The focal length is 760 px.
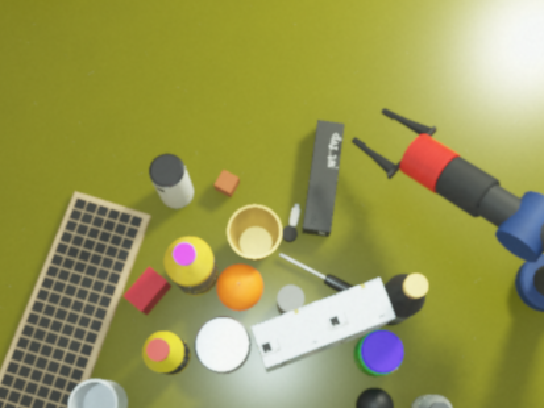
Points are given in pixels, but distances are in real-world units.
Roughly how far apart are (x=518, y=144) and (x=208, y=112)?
52.9 cm

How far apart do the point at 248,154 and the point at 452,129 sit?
35.0 cm

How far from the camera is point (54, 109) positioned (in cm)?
128.8

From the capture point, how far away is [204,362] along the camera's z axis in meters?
1.152

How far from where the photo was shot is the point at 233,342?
1159mm

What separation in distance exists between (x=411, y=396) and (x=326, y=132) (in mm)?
437

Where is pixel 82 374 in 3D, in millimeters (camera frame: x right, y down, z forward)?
(-284, 255, 1165)

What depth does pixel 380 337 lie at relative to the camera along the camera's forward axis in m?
1.100

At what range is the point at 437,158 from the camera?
1081mm

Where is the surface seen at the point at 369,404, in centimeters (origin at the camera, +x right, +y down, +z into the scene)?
(14.2, 29.2, 111.7)

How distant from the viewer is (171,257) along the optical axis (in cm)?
108.0

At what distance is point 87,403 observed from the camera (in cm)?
116.8

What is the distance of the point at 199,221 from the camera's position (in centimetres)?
124.1

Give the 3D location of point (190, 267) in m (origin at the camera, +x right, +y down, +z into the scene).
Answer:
(-0.113, 0.089, 1.070)

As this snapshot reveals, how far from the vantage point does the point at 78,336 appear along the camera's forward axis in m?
1.179

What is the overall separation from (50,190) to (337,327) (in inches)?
21.54
